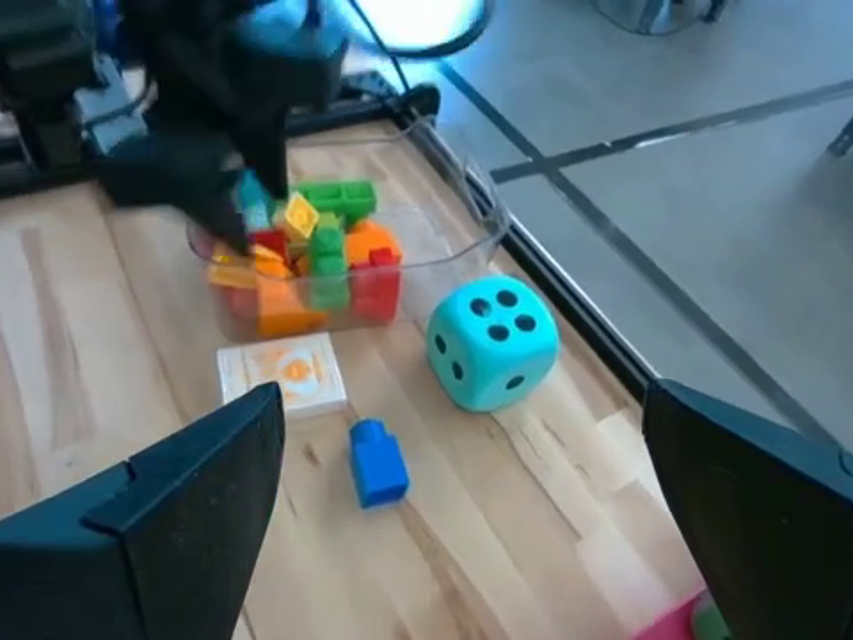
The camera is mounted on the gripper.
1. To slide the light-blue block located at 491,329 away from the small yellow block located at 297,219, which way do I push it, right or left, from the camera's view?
right
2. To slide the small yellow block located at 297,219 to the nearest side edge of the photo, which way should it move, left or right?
left
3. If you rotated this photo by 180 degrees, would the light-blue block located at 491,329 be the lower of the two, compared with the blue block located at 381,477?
yes
